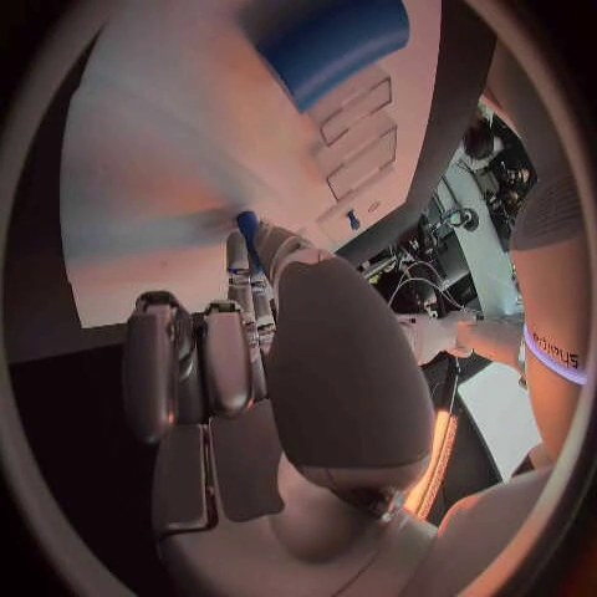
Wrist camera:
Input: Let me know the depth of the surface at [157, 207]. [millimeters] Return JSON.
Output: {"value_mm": 78}
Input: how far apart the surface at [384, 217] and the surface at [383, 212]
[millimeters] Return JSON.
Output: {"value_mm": 38}
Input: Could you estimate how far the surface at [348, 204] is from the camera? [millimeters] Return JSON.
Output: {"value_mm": 189}
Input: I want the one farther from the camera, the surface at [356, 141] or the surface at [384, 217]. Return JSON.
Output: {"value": "surface at [384, 217]"}
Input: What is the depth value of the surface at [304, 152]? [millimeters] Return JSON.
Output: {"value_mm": 105}
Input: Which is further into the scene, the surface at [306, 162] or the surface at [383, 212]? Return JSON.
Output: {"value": "surface at [383, 212]"}
